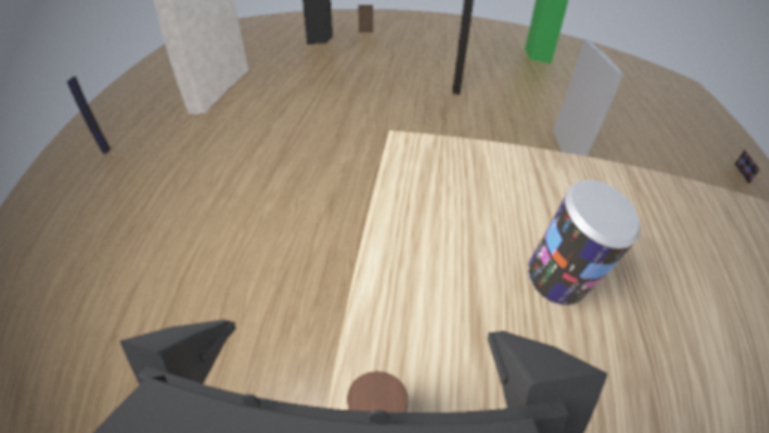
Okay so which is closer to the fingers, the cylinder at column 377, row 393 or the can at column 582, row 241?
The cylinder.

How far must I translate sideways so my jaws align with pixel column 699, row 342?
36 cm right.

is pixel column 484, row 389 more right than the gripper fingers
Yes.

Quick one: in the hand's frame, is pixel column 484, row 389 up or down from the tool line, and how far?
13 cm down.

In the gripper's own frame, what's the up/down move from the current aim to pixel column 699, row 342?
13 cm down.

